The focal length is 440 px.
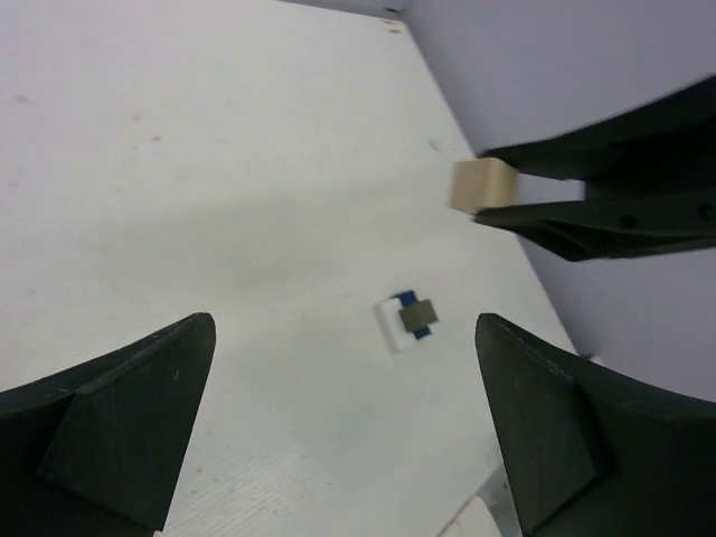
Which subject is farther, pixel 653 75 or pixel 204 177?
pixel 653 75

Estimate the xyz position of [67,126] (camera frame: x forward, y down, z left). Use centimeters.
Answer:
(38.7, -13.0, 26.7)

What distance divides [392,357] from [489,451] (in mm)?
182

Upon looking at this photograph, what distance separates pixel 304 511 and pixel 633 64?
697 millimetres

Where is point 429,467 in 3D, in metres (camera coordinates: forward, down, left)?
(0.484, 0.218, -0.071)

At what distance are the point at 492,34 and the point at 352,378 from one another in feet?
2.031

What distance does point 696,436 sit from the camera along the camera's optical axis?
5.2 centimetres

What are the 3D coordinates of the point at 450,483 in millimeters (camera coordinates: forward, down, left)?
(494, 242, -97)

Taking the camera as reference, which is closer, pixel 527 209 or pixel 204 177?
pixel 527 209

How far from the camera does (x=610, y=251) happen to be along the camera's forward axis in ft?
0.855

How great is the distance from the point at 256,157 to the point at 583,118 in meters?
0.499

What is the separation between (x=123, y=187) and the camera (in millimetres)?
397

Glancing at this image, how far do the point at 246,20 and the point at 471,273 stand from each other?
1.540 ft

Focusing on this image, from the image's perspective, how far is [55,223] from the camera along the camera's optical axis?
35.4 centimetres

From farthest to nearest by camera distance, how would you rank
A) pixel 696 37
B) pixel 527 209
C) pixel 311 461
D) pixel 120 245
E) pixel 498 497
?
pixel 696 37 → pixel 498 497 → pixel 311 461 → pixel 120 245 → pixel 527 209

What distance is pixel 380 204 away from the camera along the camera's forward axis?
1.954 feet

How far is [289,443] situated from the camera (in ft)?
1.318

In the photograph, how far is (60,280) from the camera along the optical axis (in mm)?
341

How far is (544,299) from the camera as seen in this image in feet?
2.487

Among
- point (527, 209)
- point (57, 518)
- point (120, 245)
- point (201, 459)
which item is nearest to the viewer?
point (57, 518)

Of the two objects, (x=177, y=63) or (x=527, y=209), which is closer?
(x=527, y=209)

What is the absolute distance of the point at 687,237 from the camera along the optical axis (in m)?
0.211

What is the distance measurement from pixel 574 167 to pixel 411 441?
1.134 ft
